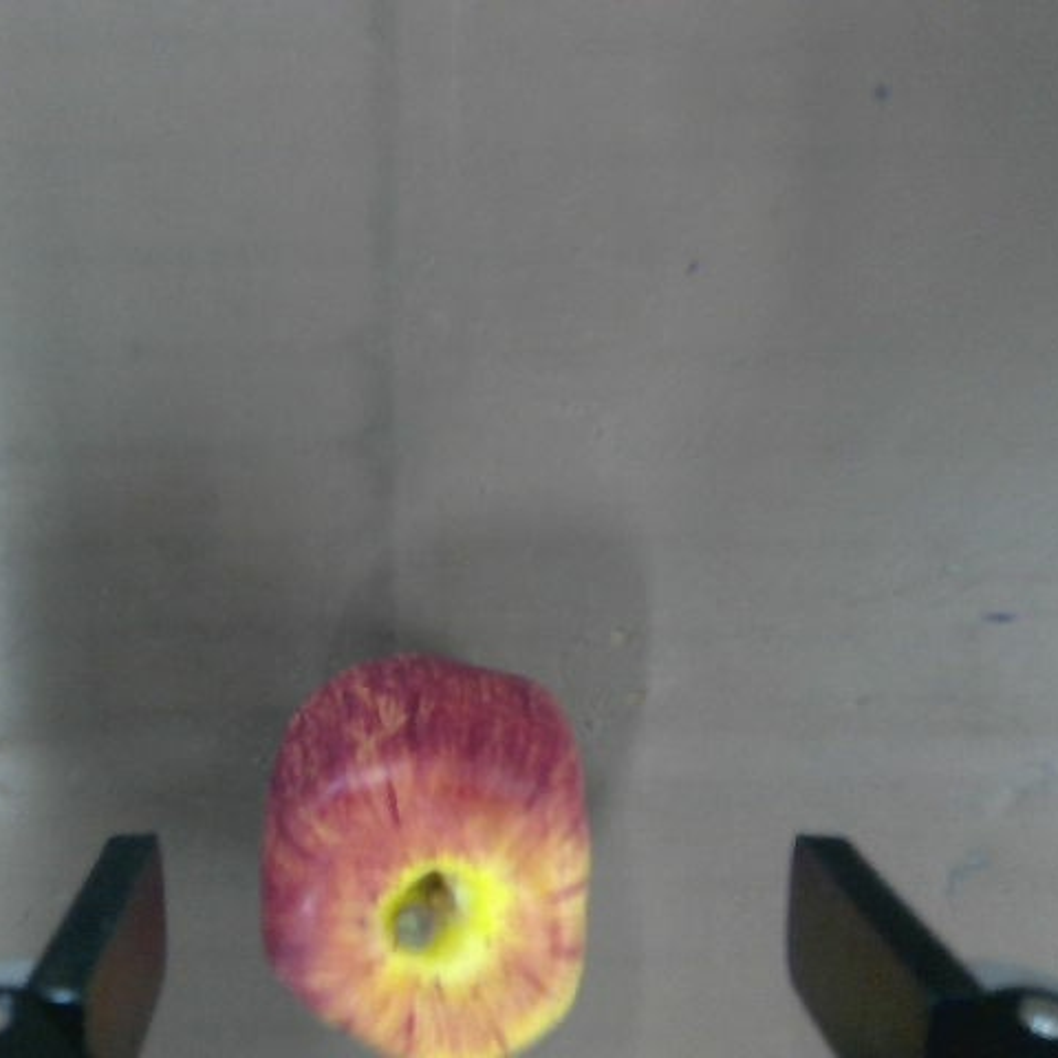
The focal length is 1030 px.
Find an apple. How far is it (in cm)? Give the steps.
Location: (424, 858)
Opposite edges: (263, 856), (589, 856)
Span in the image = 589 - 263 = 326 px
Real span ≈ 5.3 cm
Depth = focal length * real span / span in the image = 1030 * 5.3 / 326 = 16.7 cm
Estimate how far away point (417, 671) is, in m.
0.18
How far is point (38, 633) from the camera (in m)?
0.22
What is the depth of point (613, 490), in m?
0.21
